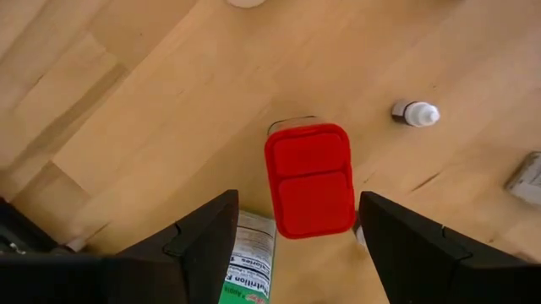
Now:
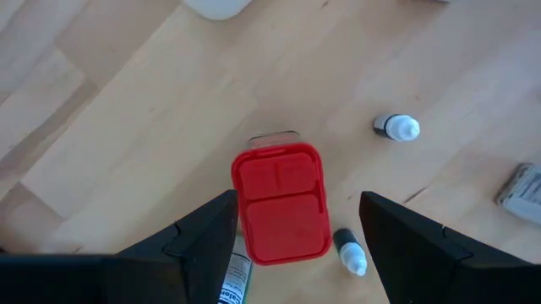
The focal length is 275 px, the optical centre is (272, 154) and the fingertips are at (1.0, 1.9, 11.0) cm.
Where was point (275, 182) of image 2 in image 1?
[307, 160]
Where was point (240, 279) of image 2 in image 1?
[267, 252]
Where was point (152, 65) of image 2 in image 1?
[180, 50]
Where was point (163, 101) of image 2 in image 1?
[190, 86]
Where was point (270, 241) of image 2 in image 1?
[299, 216]
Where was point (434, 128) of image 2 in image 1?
[450, 116]
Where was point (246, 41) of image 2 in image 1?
[271, 29]
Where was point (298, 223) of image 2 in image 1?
[327, 199]
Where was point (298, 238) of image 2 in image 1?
[326, 213]
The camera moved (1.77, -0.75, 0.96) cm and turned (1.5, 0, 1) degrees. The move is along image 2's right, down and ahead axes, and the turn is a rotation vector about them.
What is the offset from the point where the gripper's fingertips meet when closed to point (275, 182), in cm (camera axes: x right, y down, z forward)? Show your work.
Match in image 1: (307, 160)
Lens distortion: small
With the camera's turn undone = (307, 160) rotated by (-1.5, 0, -1) degrees = (307, 167)
Disparity in x = 307 - 275 = 32 px
Pixels from centre = 307 - 272 = 35 px
Depth = (focal length * move right - pixels from centre * move ahead) / disparity = (275 * 1.77 - 35 * 0.96) / 32 = (486.75 - 33.6) / 32 = 453.15 / 32 = 14.2 cm
Right of the camera = (x - centre x) * depth / focal length = (275 - 272) * 14.2 / 275 = 0.2 cm
Down from the camera = (y - centre y) * depth / focal length = (182 - 154) * 14.2 / 275 = 1.4 cm
Offset = (right, down, depth) - fingertips = (0.2, 1.4, 14.2) - (1.0, 1.9, 11.0) = (-0.8, -0.5, 3.2) cm
Between the fingers? no
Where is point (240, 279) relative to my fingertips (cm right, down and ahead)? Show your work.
Match in image 1: (267, 252)
Lens distortion: small
With the camera's turn undone = (267, 252) rotated by (-1.5, 0, -1) degrees = (269, 260)
Disparity in x = 269 - 240 = 29 px
Pixels from centre = 269 - 272 = -3 px
Depth = (focal length * move right - pixels from centre * move ahead) / disparity = (275 * 1.77 - (-3) * 0.96) / 29 = (486.75 - (-2.88)) / 29 = 489.63 / 29 = 16.9 cm
Right of the camera = (x - centre x) * depth / focal length = (240 - 272) * 16.9 / 275 = -2.0 cm
Down from the camera = (y - centre y) * depth / focal length = (279 - 154) * 16.9 / 275 = 7.7 cm
Offset = (right, down, depth) - fingertips = (-2.0, 7.7, 16.9) - (1.0, 1.9, 11.0) = (-3.0, 5.8, 5.9) cm
Between the fingers? no
